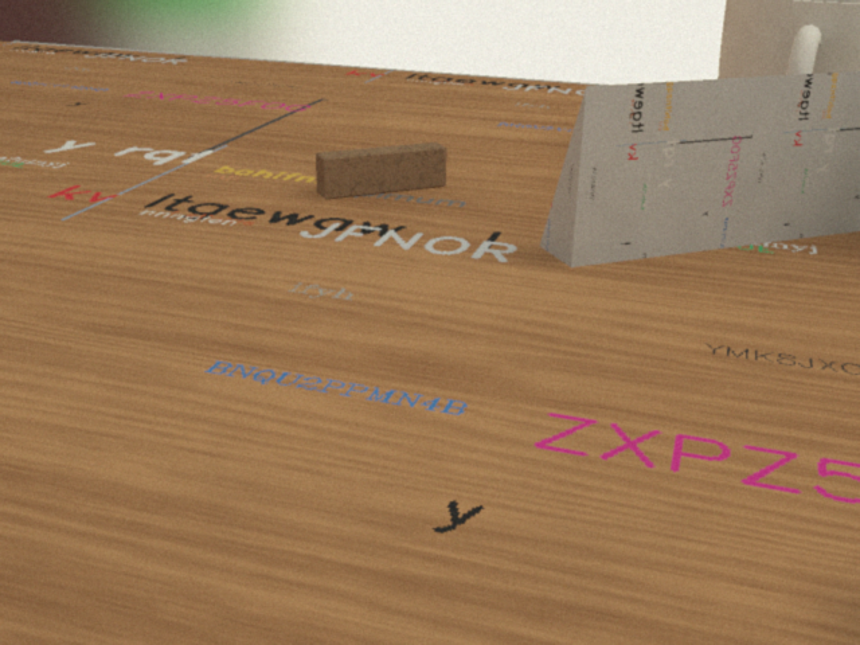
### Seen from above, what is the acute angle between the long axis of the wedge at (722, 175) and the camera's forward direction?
About 68 deg

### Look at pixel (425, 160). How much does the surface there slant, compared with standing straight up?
About 0 deg

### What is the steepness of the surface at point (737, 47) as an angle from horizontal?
About 88 deg

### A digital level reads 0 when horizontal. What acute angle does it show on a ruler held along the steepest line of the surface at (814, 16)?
About 90 deg

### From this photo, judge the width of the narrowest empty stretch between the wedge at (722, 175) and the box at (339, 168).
About 8.4 cm

